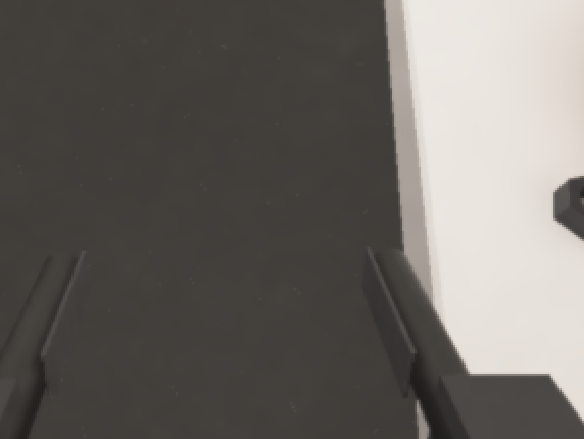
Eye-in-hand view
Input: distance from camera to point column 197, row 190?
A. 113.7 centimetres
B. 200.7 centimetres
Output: A
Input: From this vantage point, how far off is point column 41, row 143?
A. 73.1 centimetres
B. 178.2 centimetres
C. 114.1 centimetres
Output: C
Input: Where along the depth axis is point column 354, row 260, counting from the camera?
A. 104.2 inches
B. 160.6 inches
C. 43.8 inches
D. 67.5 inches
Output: C
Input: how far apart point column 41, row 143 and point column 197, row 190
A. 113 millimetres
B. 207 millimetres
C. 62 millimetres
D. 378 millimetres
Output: D
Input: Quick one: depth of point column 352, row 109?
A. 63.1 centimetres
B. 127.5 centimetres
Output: B
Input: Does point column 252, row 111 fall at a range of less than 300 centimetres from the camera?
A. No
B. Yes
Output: B
